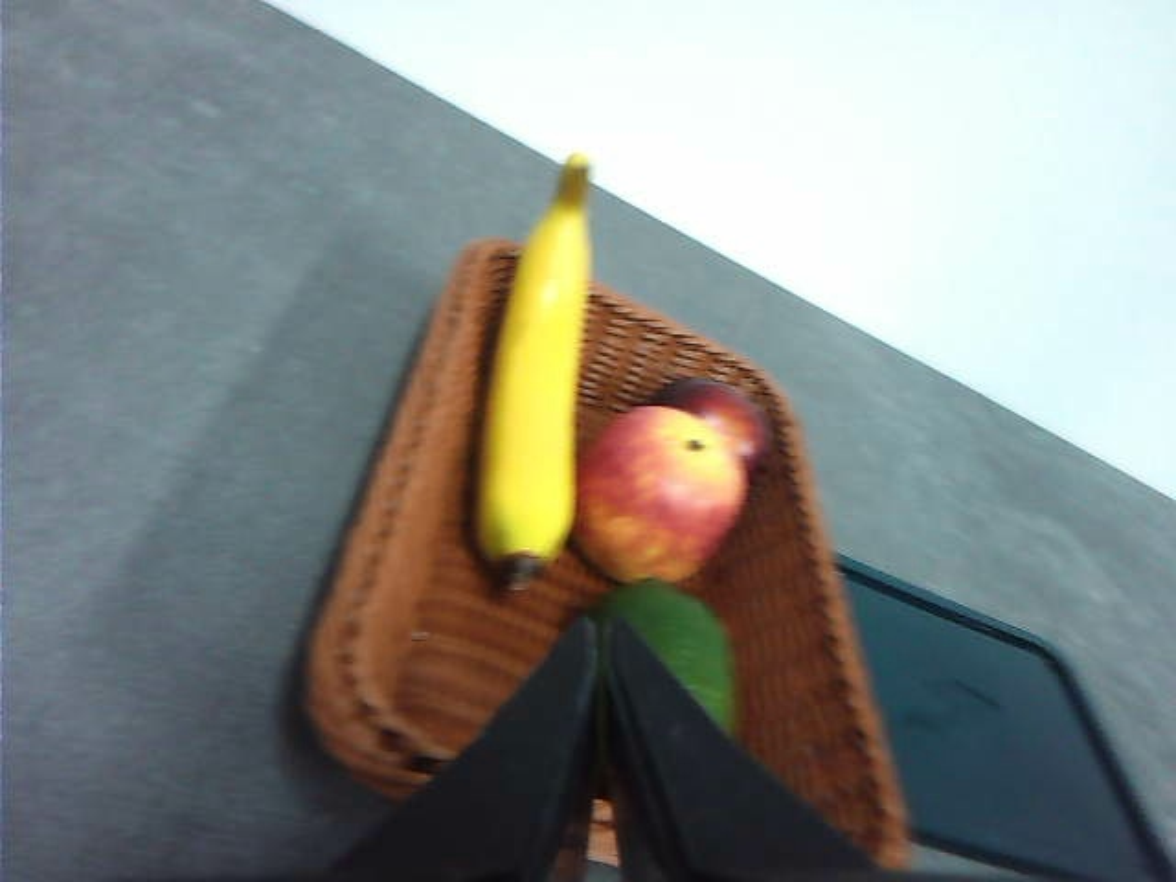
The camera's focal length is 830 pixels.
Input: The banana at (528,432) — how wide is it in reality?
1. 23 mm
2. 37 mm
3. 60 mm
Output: 2. 37 mm
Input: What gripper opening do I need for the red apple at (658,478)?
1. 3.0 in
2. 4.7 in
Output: 1. 3.0 in
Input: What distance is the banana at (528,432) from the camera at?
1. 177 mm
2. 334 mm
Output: 2. 334 mm
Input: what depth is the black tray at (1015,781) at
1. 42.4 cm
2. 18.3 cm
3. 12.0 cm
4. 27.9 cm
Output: 1. 42.4 cm
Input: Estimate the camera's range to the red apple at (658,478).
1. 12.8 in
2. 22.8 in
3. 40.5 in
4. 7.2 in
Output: 1. 12.8 in
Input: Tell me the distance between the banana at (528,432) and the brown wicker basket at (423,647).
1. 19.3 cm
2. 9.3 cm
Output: 2. 9.3 cm
